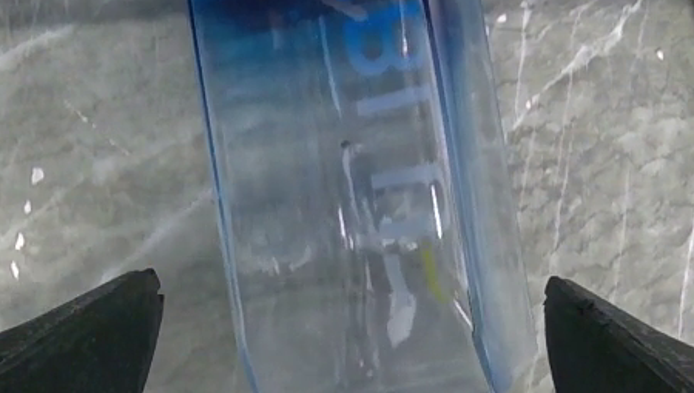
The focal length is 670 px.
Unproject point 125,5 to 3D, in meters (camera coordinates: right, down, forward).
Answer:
(-0.073, -0.063, 0.224)

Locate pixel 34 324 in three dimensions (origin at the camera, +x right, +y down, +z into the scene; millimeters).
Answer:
(-51, 21, 110)

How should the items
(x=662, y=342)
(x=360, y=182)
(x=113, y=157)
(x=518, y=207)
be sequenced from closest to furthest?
1. (x=662, y=342)
2. (x=360, y=182)
3. (x=113, y=157)
4. (x=518, y=207)

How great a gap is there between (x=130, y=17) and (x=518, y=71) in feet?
0.496

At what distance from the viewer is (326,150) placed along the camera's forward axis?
0.485ft

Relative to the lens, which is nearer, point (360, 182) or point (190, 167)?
point (360, 182)

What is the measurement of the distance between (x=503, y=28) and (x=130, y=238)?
0.167m

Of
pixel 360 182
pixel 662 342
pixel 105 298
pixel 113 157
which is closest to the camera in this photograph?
pixel 662 342

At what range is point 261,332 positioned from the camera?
155mm

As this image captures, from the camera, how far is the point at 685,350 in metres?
0.099

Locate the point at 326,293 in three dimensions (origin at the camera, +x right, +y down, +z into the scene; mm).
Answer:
(-5, 22, 150)

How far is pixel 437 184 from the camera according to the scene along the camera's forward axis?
0.462ft

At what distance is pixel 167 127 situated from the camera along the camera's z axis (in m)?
0.224

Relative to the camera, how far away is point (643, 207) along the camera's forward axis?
28.9cm

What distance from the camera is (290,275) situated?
5.98 inches

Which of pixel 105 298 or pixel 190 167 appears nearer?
pixel 105 298

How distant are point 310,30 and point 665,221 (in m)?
0.215

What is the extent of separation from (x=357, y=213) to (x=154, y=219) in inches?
3.84

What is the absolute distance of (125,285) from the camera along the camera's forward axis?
13.3 centimetres

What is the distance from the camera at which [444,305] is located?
0.466 feet

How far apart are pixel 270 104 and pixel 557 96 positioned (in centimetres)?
16.7

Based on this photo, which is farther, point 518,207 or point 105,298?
point 518,207

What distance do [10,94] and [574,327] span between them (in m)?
0.178
